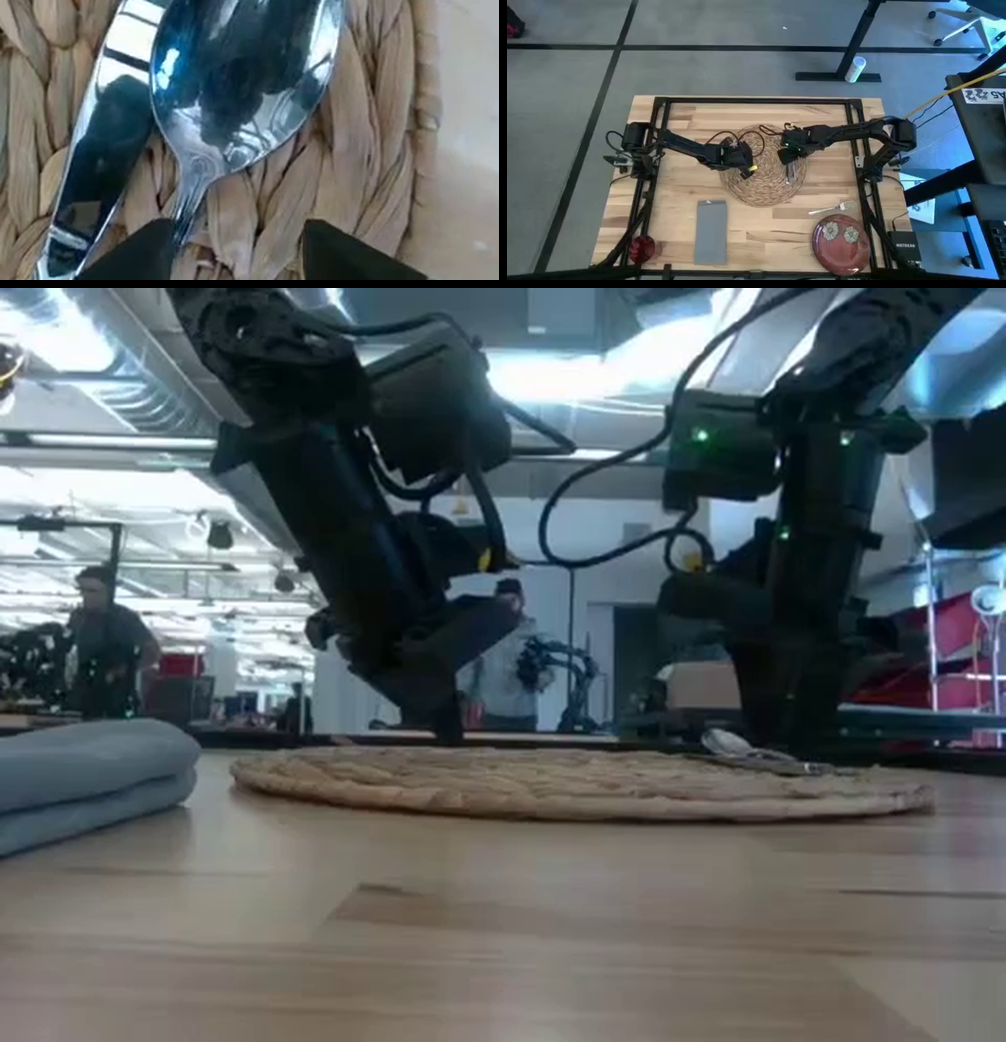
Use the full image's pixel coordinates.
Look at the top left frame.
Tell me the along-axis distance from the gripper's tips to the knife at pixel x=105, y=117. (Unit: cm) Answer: 1.7
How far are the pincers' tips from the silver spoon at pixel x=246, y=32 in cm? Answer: 4.8
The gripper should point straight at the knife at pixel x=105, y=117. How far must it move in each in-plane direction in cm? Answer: left 3.3 and up 2.5
